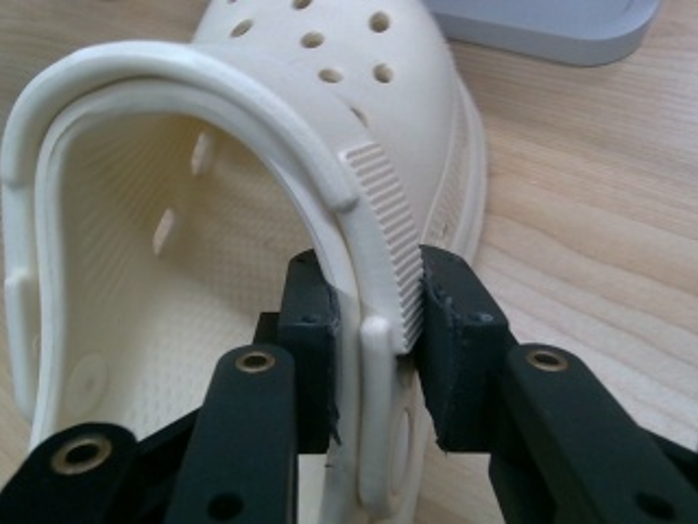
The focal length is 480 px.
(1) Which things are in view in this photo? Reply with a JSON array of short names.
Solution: ["clog", "gripper", "table", "grey object with a rounded corner"]
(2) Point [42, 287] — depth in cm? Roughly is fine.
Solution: 11
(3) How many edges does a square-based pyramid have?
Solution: A square-based pyramid has eight edges.
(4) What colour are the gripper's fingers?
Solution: The gripper's fingers are black.
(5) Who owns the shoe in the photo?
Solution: I can't tell from the photo who owns the shoe.
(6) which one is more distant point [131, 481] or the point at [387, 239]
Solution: point at [387, 239]
